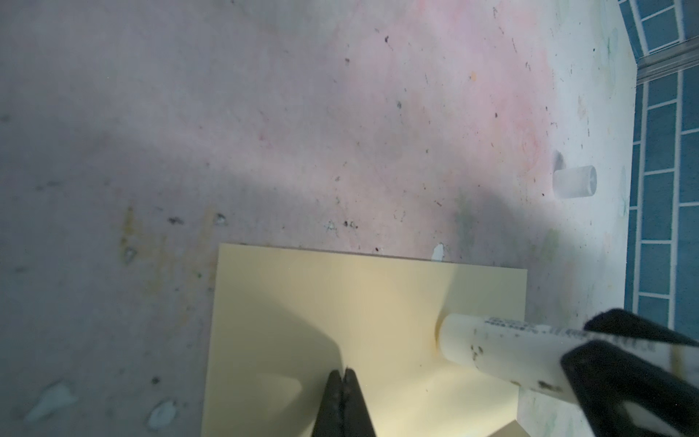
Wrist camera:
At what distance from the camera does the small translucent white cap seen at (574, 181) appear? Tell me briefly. Maybe 218 millimetres.
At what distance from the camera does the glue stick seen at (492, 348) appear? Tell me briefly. Maybe 107 millimetres.
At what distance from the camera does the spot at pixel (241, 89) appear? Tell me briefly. Maybe 78 millimetres.
